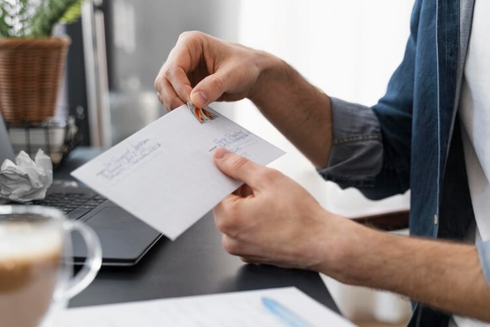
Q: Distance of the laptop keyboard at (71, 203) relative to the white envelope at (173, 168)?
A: Roughly 9.1 inches.
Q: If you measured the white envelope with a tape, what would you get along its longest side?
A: About 6.7 inches, I think.
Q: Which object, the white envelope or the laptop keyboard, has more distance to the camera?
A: The laptop keyboard lies farther out.
